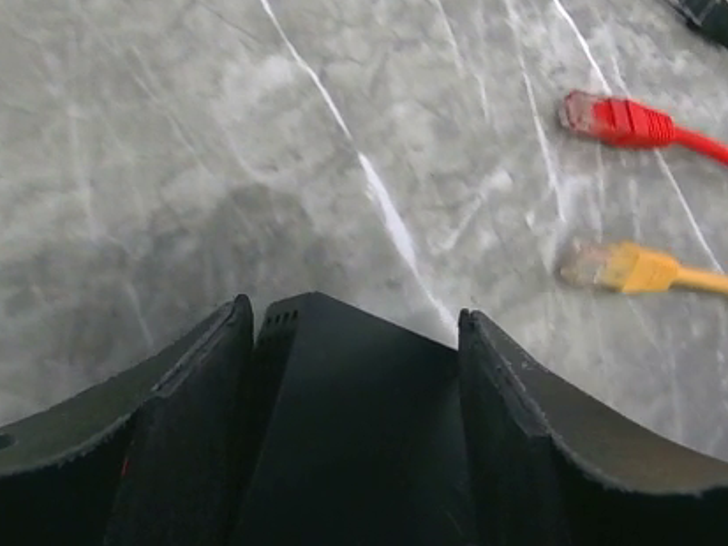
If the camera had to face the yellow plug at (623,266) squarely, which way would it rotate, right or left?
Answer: Right
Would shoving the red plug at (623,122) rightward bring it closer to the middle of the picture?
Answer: No
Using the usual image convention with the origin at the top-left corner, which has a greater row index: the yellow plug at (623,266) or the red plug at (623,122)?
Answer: The yellow plug
